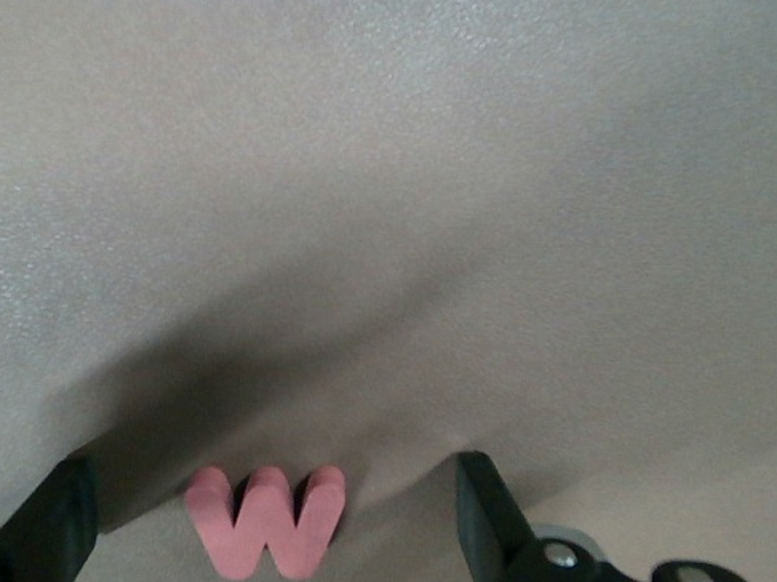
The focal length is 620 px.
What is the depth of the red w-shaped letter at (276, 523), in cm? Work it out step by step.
True size ≈ 3.2 cm
Opposite edges: (194, 523), (336, 523)
Size in the image = 336 − 194 = 142 px
Distance from the camera = focal length × true size / size in the image = 620 × 3.2 / 142 = 14.0 cm
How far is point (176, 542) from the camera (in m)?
0.148
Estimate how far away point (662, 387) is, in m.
0.141
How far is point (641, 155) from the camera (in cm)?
13.2
